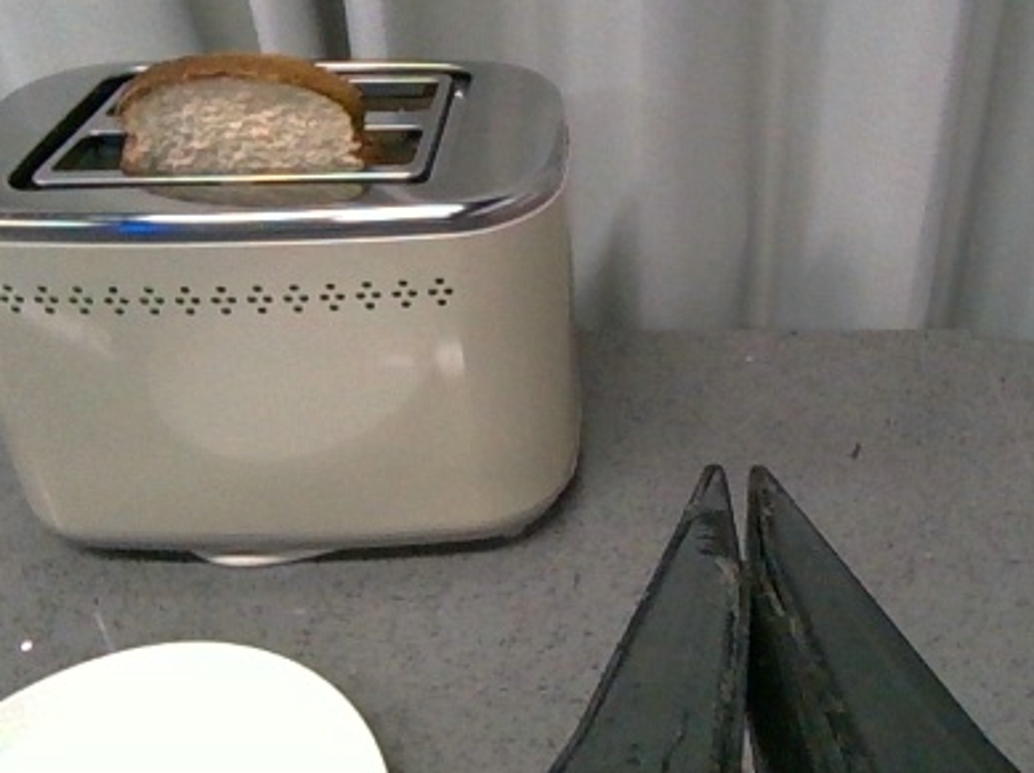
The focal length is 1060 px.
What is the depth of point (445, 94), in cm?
46.4
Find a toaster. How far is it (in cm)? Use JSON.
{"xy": [280, 365], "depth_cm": 40.7}
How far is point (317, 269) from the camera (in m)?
0.39
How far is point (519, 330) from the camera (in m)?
0.42
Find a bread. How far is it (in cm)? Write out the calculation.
Location: (208, 112)
Edges: (118, 114), (362, 114)
Apparent size = 362 - 118 = 244 px
Actual size ~ 9.1 cm
Depth = focal length * actual size / apparent size = 1060 * 9.1 / 244 = 39.5 cm
